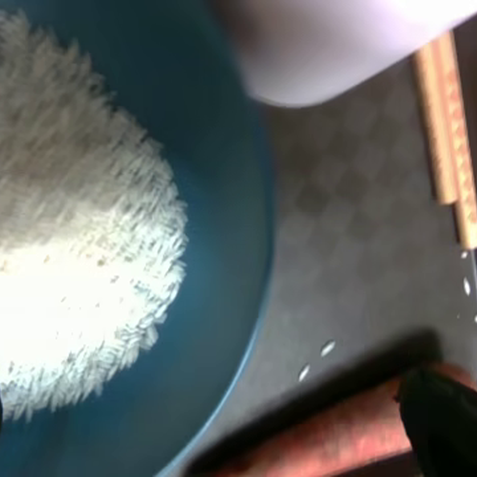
| TCP centering move for the rice at pixel (x=13, y=232) | left: 6.6 cm, then up: 0.6 cm |
| TCP lateral offset to the shallow black tray at pixel (x=372, y=269) | right: 7.4 cm |
| end effector to the rice at pixel (x=13, y=232) axial | 6.9 cm |
